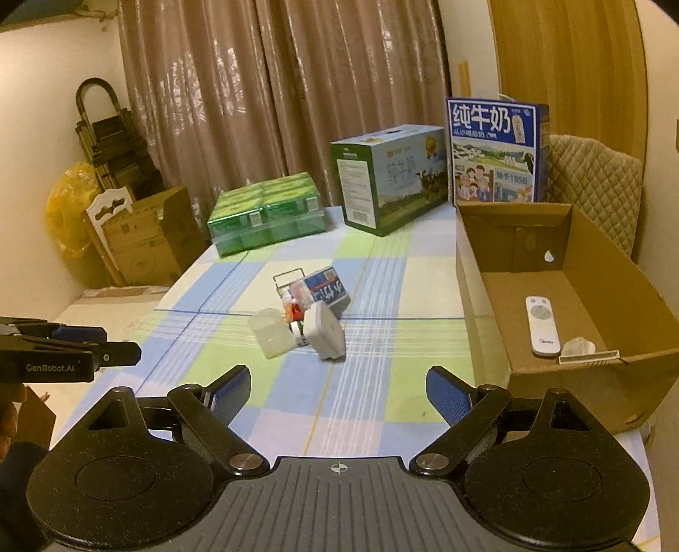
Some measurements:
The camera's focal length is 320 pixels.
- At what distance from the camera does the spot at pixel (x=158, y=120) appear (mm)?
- 1559 millimeters
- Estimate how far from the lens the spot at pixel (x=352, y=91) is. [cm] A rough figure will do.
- 133 centimeters
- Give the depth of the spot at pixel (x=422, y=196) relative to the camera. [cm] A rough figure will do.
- 72 centimeters
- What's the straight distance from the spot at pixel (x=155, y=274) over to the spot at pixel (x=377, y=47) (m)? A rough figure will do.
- 1.49 meters
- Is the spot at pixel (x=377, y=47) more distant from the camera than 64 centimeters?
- yes
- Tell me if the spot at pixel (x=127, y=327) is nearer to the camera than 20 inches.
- no
